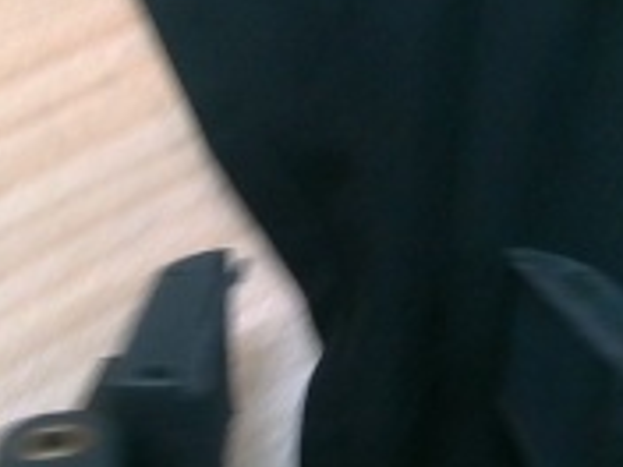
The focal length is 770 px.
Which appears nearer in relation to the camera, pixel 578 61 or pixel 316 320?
pixel 316 320

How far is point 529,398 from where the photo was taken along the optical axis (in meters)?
0.090

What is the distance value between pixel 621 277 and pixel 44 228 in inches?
3.71

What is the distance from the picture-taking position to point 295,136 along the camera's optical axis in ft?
0.414

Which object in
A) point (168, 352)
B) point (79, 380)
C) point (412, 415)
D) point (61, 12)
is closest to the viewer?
point (168, 352)

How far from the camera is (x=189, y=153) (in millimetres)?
130

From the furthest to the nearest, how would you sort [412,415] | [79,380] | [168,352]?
[79,380]
[412,415]
[168,352]

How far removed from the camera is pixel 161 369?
7.3 centimetres

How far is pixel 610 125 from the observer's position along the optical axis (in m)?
0.130

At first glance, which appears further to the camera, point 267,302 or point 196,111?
point 196,111

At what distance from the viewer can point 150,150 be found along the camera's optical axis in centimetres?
13.9

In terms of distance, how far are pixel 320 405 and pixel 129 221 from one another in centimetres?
5.4

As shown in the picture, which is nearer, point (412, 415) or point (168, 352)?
point (168, 352)

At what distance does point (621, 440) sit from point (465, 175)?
2.29 inches

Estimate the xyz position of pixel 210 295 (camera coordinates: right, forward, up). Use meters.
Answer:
(-0.012, 0.089, -0.007)

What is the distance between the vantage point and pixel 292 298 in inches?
4.22

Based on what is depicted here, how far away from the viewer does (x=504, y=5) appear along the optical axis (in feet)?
0.481

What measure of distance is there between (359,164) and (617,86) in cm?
5.0

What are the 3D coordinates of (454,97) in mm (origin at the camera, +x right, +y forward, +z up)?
(24, 133, 23)

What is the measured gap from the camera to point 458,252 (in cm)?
11.3

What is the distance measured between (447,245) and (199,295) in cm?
4.2

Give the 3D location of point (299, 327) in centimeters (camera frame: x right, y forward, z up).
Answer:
(-0.2, 10.4, -1.3)
